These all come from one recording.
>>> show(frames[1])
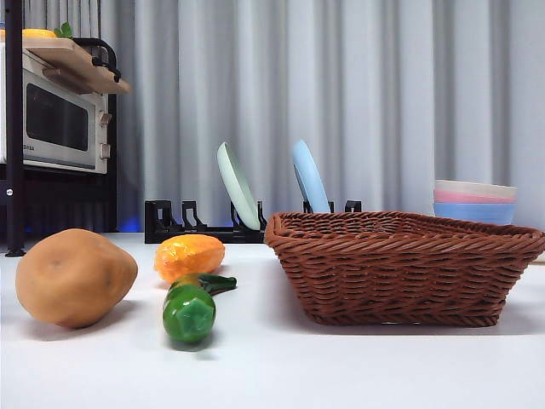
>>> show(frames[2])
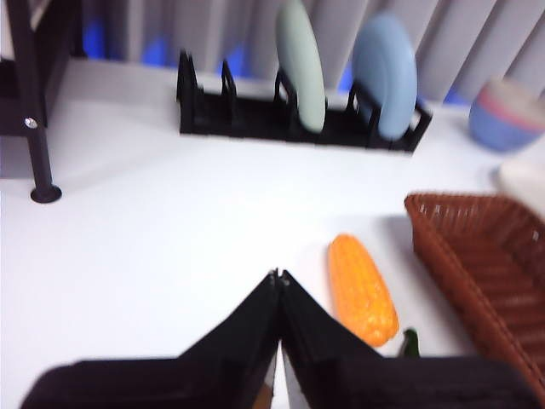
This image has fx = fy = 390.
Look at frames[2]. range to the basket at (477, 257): 481 mm.
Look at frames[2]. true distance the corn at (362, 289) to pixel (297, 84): 309 mm.
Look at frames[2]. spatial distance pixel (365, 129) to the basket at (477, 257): 283 mm.
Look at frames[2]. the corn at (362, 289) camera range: 352 mm.
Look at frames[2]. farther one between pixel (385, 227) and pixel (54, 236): Pixel (385, 227).
